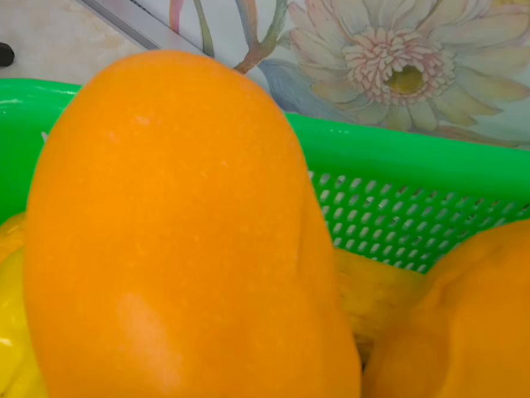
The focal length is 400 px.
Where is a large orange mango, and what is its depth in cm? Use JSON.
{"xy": [197, 354], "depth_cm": 6.1}
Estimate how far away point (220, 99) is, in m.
0.074
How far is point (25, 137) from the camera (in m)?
0.170
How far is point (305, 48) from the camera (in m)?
0.266
